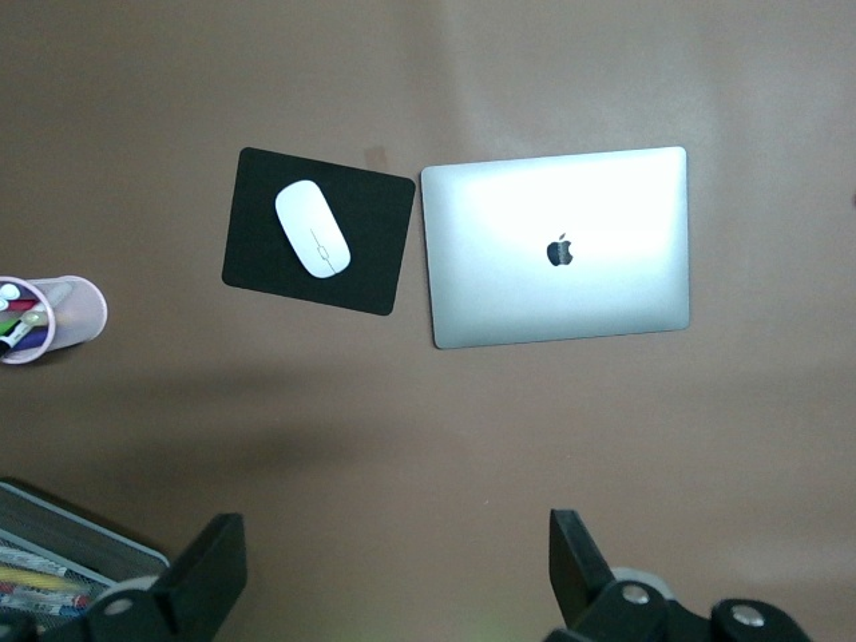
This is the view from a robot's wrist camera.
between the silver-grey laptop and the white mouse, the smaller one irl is the white mouse.
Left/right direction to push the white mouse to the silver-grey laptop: right.
